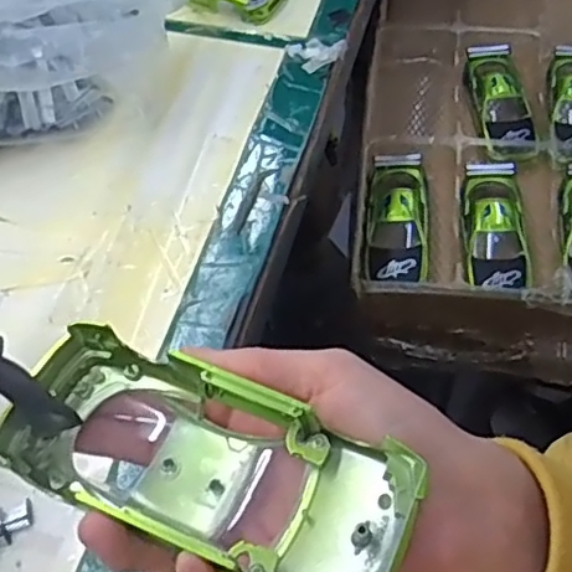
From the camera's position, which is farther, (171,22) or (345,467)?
(171,22)

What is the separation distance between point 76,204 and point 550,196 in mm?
382

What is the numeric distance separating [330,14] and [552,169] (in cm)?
23.6

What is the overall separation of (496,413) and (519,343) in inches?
18.74

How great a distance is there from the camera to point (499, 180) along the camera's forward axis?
60.4 cm

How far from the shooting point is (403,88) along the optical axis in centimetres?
72.9

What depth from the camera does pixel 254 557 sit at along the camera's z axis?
220 millimetres

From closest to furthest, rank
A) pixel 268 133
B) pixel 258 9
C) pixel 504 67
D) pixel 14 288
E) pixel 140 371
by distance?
1. pixel 140 371
2. pixel 14 288
3. pixel 268 133
4. pixel 258 9
5. pixel 504 67

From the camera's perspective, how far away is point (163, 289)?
0.42 metres

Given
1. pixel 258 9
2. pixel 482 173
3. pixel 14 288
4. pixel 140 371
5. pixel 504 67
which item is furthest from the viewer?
pixel 504 67

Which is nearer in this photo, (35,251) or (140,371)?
(140,371)

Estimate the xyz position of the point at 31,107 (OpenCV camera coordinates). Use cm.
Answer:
(-16.2, -11.6, 47.9)

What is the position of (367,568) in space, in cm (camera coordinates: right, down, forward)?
(2.5, 8.2, 21.7)

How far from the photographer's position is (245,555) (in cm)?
22.1

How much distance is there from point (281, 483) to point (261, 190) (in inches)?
9.07

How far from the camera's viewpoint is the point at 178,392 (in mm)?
261

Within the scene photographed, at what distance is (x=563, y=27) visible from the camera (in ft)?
2.50

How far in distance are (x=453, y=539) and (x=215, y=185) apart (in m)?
0.28

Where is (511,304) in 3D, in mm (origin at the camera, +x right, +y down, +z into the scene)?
(170, 14, 530)

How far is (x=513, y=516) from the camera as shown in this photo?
0.773ft

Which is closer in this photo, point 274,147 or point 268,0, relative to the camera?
point 274,147

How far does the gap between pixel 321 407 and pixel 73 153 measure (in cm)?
30.3

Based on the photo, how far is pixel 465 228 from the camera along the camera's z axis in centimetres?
58.5
